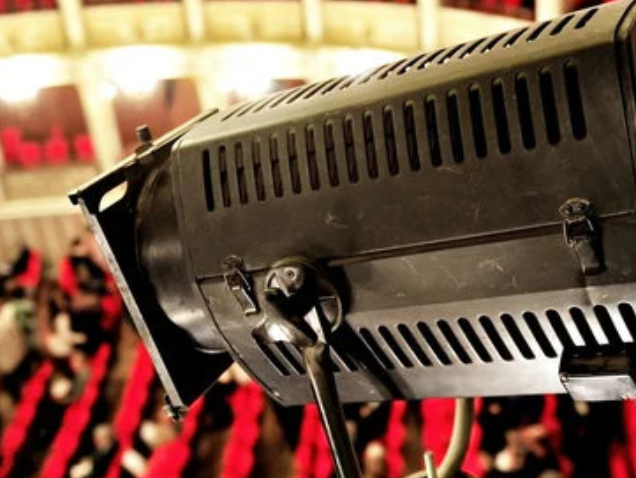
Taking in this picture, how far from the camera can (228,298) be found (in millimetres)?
1526

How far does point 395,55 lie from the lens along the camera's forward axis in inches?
408

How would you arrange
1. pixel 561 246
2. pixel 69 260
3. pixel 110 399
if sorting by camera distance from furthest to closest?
pixel 69 260 > pixel 110 399 > pixel 561 246

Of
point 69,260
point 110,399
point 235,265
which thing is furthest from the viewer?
point 69,260

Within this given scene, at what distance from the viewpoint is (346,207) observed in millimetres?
1382

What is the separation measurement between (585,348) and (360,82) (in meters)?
0.53

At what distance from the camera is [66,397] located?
923cm

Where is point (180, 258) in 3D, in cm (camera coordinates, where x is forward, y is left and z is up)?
(156, 23, -3)

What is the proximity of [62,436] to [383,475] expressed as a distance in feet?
12.3

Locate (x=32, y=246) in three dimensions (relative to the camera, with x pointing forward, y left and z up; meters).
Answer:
(13.48, 4.03, -0.10)

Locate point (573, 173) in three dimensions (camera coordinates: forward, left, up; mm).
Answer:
(1189, -323, 82)

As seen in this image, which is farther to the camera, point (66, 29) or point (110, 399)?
point (66, 29)

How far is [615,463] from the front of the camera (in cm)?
661

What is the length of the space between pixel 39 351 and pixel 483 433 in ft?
20.2

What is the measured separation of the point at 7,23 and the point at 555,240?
41.4ft

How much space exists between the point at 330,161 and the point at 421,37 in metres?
8.98

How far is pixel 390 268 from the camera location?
1.37 meters

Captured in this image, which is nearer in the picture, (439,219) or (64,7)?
(439,219)

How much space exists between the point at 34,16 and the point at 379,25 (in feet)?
16.2

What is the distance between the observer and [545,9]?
841 centimetres

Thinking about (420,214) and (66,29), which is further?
(66,29)

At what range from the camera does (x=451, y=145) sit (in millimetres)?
1302

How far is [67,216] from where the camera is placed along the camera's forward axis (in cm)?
1322
